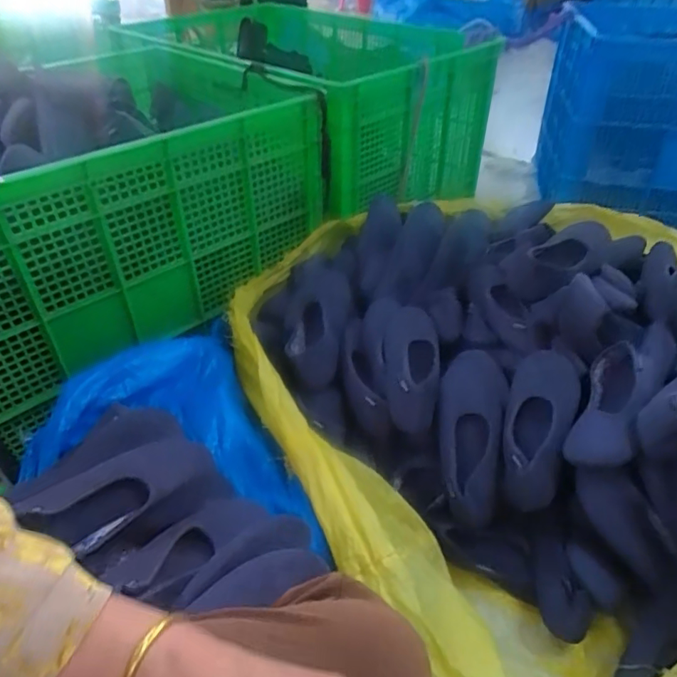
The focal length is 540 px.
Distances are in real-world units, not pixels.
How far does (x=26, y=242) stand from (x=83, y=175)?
0.134 meters

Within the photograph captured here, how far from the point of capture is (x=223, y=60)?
4.163 feet

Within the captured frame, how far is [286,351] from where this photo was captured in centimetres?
101.0

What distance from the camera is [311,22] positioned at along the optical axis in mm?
1950

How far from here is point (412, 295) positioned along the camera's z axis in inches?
42.43

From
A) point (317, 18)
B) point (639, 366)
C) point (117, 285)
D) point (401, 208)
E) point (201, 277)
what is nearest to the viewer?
point (639, 366)

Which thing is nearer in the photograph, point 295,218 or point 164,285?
point 164,285

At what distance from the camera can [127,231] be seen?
0.942 m

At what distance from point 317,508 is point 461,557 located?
268 millimetres

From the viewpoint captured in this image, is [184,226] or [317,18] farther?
[317,18]

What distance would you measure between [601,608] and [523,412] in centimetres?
30.2

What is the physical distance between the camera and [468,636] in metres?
0.635

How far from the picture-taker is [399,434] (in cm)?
88.3

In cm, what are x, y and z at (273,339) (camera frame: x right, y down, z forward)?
(-13.4, 0.2, 111.4)

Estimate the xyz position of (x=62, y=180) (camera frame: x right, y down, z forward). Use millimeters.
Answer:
(-419, -240, 826)

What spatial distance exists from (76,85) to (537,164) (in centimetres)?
159.5

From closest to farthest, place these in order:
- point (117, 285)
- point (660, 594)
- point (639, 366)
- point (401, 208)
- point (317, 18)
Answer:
point (660, 594) < point (639, 366) < point (117, 285) < point (401, 208) < point (317, 18)

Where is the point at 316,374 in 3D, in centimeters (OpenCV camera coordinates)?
(-4.1, 6.7, 99.6)

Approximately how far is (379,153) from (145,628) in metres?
1.320

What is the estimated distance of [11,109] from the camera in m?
0.946

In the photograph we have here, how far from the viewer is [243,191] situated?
1080 millimetres

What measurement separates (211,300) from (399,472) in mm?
538

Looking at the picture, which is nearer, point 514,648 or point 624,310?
point 514,648
